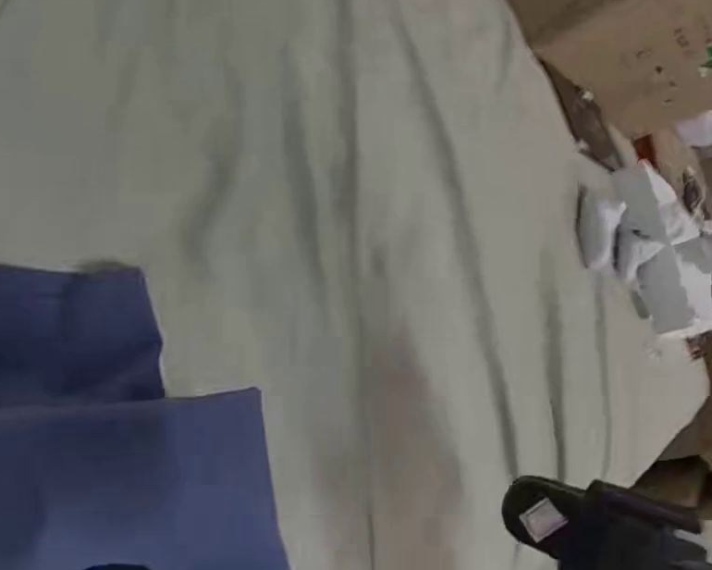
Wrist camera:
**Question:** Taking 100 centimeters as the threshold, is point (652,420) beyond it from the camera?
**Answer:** No.

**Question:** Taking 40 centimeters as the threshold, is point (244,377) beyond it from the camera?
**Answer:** No.

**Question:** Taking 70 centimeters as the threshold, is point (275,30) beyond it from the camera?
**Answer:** No.

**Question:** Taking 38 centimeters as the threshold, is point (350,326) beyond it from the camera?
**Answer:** No.

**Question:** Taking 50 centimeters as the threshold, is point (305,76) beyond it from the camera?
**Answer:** No.

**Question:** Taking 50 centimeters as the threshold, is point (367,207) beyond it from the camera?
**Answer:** No.

